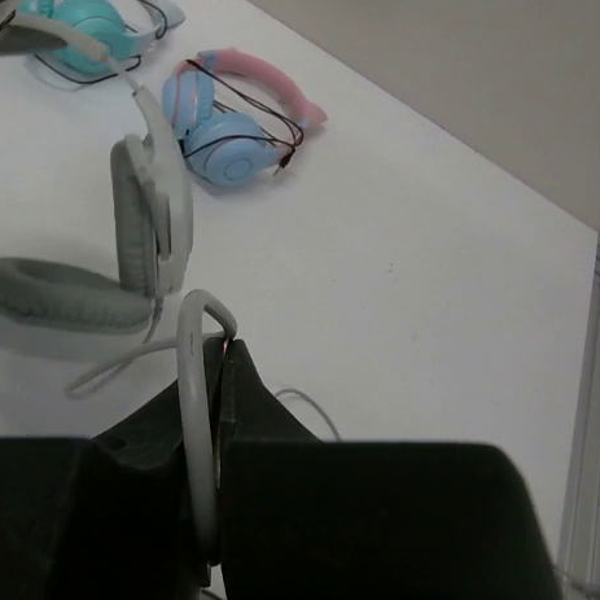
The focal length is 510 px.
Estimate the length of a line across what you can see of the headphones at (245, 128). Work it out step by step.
True span ≈ 18.0 cm
Endpoints: (179, 65), (285, 166)
Apparent span = sqrt((285 - 179)^2 + (166 - 65)^2) = 146 px
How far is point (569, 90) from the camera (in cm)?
65.2
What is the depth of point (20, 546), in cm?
2.9
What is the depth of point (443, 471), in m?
0.03
